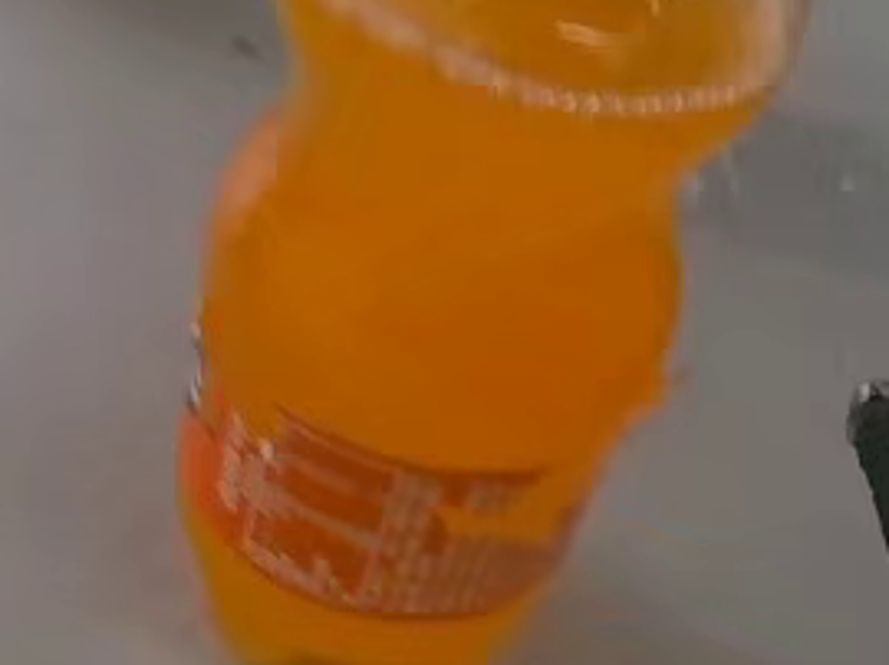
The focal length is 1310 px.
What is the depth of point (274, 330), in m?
0.147
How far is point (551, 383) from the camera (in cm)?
14.2
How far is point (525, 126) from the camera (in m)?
0.118
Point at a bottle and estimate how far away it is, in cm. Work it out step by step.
Location: (492, 218)
Endpoints: (293, 71), (720, 148)
Apparent span = sqrt((720 - 293)^2 + (148 - 71)^2) = 434 px
True span: about 4.2 cm
Depth = focal length * true span / apparent span = 1310 * 4.2 / 434 = 12.7 cm
